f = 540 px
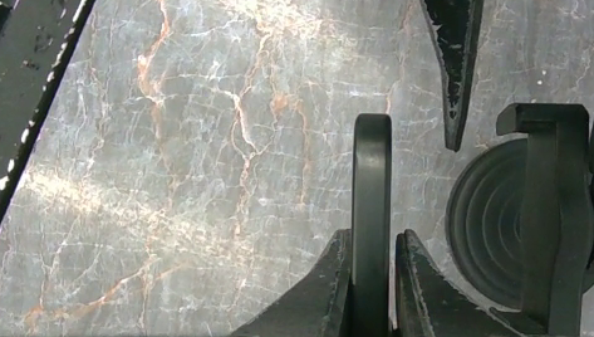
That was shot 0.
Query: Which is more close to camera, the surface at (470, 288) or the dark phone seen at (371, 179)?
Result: dark phone seen at (371, 179)
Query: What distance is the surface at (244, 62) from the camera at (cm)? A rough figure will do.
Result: 37
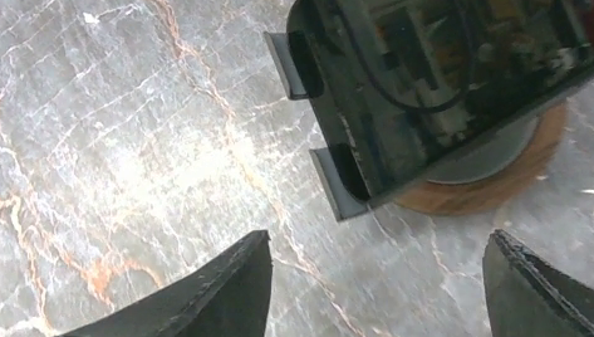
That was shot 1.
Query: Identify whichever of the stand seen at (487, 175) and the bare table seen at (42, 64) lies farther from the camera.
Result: bare table
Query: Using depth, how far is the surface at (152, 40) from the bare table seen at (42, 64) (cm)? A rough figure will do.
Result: 5
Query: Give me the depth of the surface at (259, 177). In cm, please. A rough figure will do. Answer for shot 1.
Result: 22
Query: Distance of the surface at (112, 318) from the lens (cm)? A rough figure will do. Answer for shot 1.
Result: 9
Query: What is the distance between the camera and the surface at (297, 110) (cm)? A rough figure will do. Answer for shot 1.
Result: 22
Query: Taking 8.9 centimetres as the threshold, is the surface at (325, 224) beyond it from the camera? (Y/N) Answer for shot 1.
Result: Y
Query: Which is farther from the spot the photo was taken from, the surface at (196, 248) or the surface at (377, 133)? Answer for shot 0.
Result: surface at (196, 248)
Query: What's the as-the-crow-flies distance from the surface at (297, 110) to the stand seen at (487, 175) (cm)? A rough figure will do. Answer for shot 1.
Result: 8
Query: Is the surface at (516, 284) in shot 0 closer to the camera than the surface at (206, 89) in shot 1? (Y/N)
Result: N
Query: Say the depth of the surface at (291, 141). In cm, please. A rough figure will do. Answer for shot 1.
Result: 22
